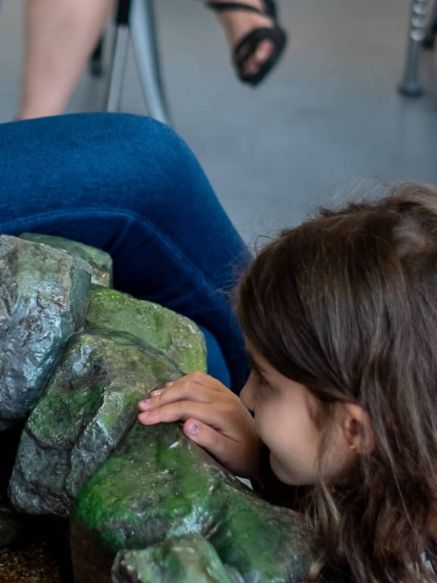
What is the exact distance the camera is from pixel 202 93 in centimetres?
292

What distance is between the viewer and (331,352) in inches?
35.7

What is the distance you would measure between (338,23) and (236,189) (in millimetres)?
961

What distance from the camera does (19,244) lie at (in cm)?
112

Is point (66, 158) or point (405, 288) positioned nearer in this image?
point (405, 288)

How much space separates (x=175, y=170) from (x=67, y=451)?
0.41 m

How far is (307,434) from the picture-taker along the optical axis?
0.95 metres

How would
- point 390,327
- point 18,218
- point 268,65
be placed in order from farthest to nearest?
point 268,65 > point 18,218 > point 390,327

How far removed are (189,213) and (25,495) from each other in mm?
422

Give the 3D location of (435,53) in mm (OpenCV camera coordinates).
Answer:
(496, -546, 3217)

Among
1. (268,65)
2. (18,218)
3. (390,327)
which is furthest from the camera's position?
(268,65)

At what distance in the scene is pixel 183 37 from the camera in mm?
3212

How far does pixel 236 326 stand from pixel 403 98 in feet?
5.44

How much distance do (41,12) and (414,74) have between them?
93 cm

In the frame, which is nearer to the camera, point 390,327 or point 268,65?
point 390,327

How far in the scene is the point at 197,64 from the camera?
10.0 feet

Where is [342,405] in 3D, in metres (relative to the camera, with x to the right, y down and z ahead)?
(0.08, 0.07, 0.92)

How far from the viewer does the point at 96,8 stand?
235cm

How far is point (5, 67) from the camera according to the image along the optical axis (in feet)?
9.81

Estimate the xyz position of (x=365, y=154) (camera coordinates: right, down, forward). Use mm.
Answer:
(281, -262, 2678)

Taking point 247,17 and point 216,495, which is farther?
point 247,17

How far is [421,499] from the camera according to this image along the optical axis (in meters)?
0.93

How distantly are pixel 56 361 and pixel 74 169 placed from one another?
0.29 metres
